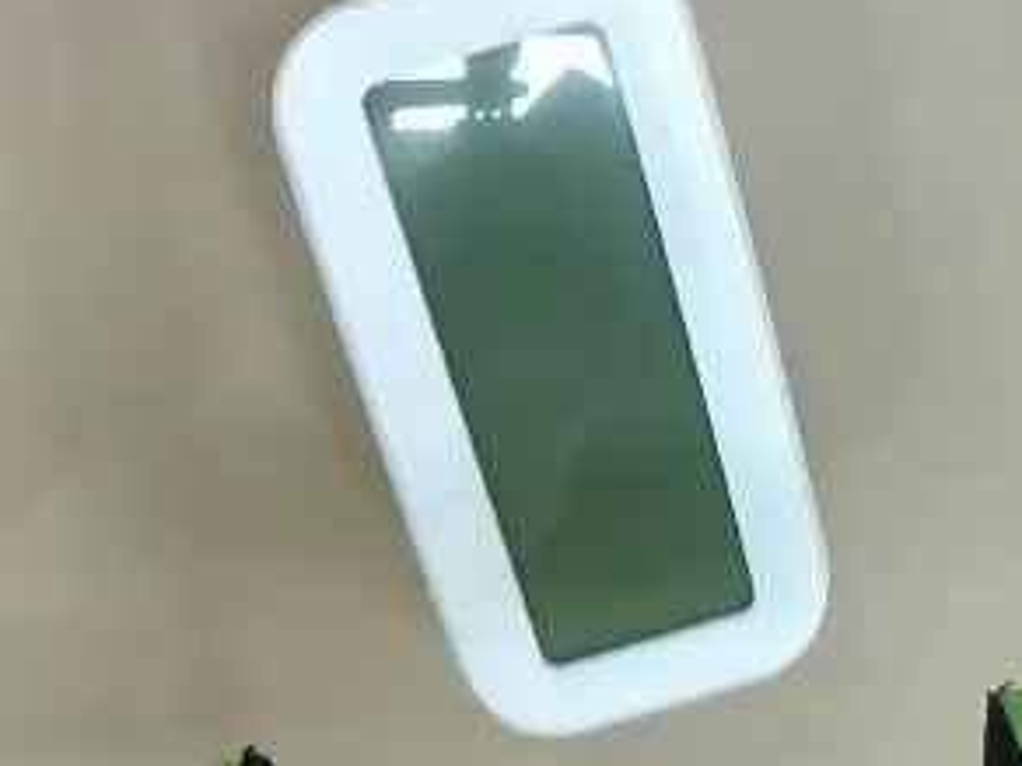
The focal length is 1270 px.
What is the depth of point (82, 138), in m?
0.241
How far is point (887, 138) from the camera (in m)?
0.253
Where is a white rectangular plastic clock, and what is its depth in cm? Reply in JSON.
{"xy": [498, 124], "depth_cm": 20.1}
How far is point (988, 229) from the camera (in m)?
0.260
